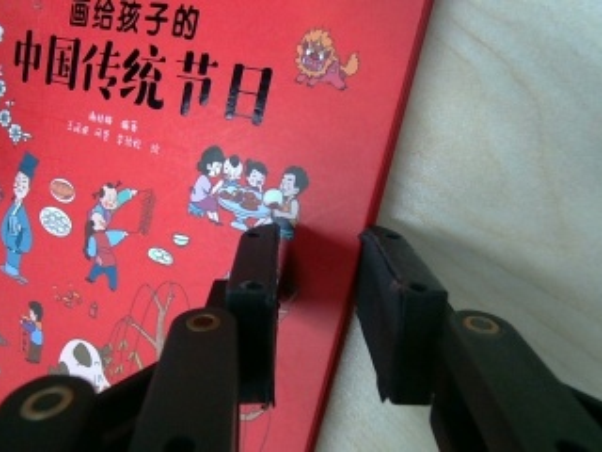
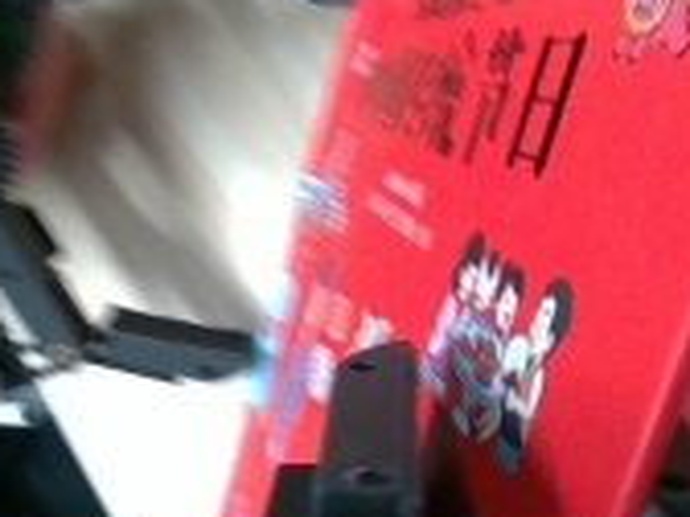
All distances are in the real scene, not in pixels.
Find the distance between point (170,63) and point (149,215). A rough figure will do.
about 45 millimetres
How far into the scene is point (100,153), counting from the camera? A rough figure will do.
about 292 millimetres
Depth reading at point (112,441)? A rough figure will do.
about 283 millimetres
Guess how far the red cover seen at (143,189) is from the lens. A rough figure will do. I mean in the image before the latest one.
about 120 millimetres
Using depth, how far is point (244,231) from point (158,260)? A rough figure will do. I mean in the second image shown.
about 37 millimetres
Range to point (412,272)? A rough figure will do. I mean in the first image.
about 75 millimetres
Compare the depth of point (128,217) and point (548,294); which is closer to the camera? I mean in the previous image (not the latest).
point (548,294)
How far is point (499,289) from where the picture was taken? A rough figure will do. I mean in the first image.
about 104 millimetres
